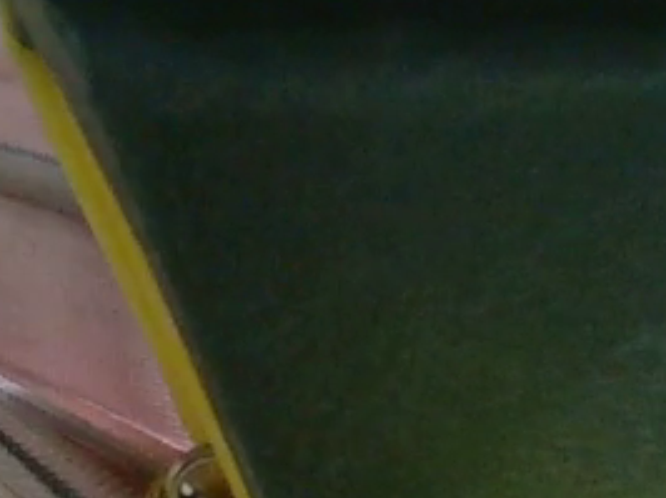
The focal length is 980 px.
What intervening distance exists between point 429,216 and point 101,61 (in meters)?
0.017

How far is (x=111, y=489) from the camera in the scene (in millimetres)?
91

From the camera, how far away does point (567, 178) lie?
0.165 feet

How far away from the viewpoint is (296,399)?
50 mm

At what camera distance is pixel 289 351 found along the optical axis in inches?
1.91

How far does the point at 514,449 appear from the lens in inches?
2.25

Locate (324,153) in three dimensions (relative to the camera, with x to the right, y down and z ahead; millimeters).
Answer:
(0, -4, 45)

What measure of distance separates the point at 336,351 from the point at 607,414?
0.019m

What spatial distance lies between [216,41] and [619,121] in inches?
0.82

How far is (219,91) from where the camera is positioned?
4.2cm

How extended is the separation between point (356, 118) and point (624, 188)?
1.6 centimetres

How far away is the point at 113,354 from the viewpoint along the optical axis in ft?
0.374

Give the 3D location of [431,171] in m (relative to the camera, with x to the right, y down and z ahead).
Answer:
(0.005, -0.004, 0.047)

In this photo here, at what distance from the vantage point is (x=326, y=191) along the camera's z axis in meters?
0.046

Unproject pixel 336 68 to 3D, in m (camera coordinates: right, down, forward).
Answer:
(0.000, -0.008, 0.044)

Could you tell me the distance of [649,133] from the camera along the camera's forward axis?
0.051m

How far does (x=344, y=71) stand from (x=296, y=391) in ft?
0.054
